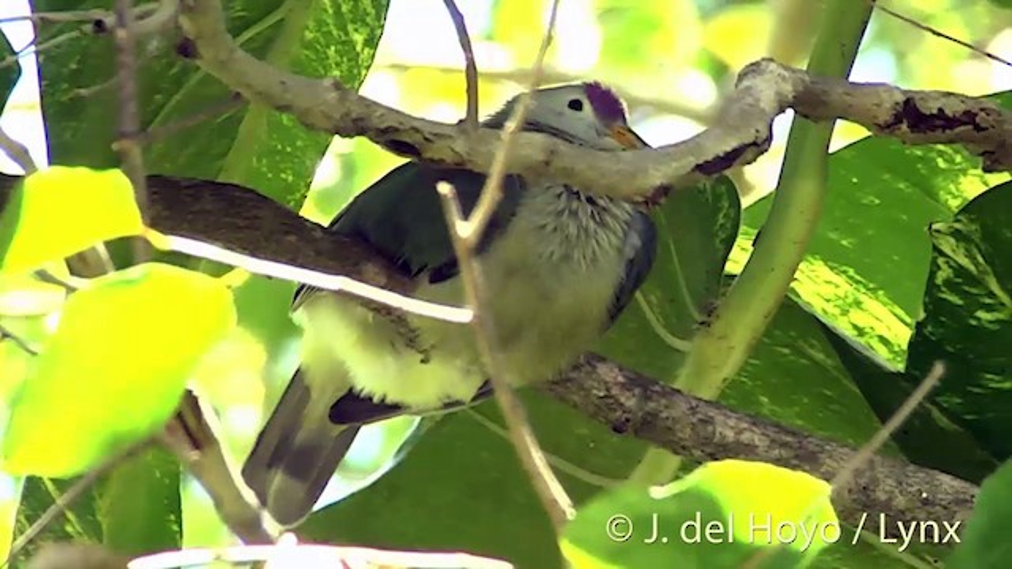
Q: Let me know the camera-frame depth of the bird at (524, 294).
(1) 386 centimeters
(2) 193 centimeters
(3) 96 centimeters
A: 3
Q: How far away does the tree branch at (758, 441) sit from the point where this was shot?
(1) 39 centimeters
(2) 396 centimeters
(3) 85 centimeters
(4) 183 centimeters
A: 3
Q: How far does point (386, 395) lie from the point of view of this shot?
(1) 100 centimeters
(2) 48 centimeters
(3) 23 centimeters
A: 1
